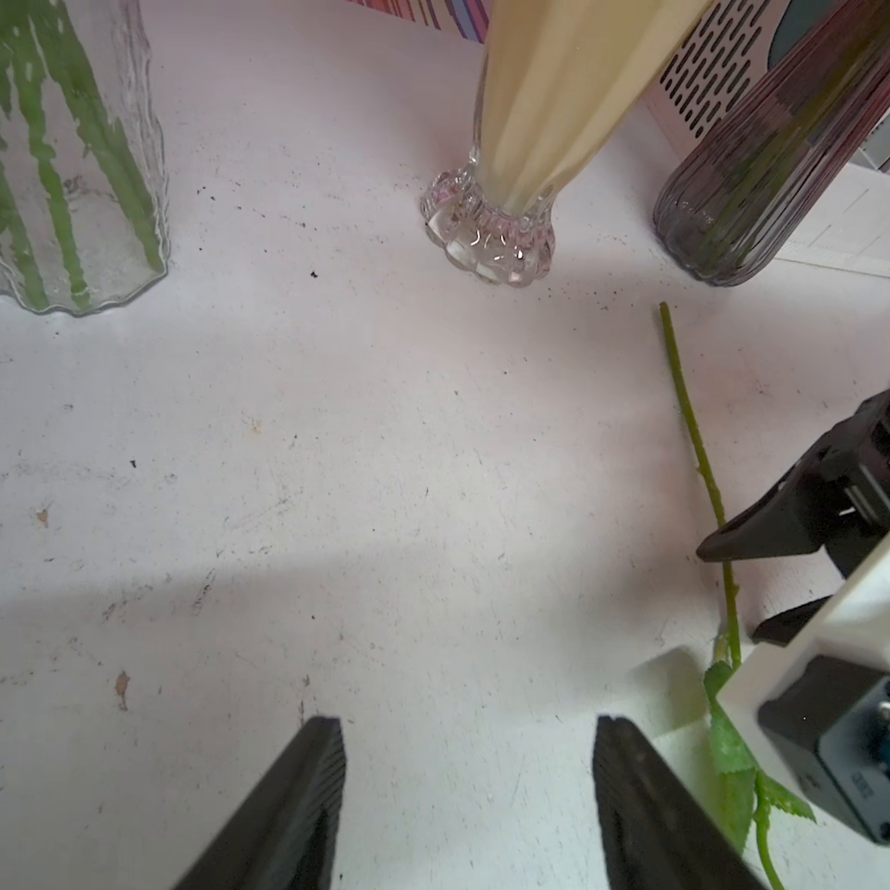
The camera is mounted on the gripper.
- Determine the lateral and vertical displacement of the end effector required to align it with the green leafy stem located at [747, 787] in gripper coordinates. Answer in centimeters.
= right: 11.3, down: 11.7
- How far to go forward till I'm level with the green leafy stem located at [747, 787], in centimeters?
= 6.6
